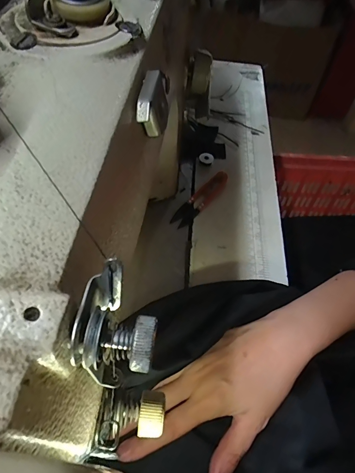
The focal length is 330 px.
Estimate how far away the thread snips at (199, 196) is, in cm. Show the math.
Endpoints: (171, 223), (224, 172)
True span ≈ 9.4 cm
Apparent span = √((224 − 171)² + (223 − 172)²) = 74 px
Distance = focal length × true span / apparent span = 330 × 9.4 / 74 = 41.9 cm
